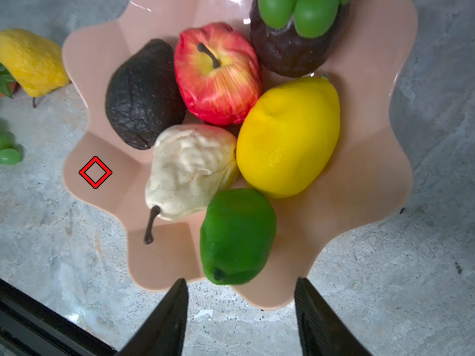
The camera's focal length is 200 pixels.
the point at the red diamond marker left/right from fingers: 4.7 inches left
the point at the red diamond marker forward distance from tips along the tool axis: 3.5 inches
